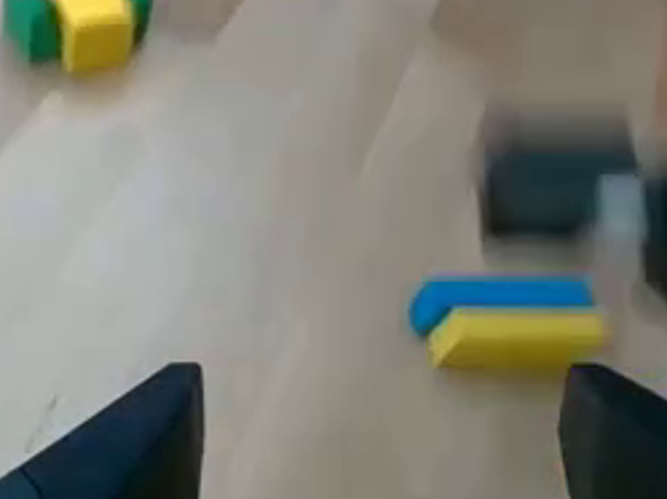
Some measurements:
Q1. To push the yellow-and-blue block near (494,320) off the nearer of the photo's left and right edges, which side of it do I poke, right or left?
A1. left

Q2. If the image were mistakenly rotated 180 degrees, which side of centre would the yellow-and-blue block near (494,320) land on, right or left?
A2. left

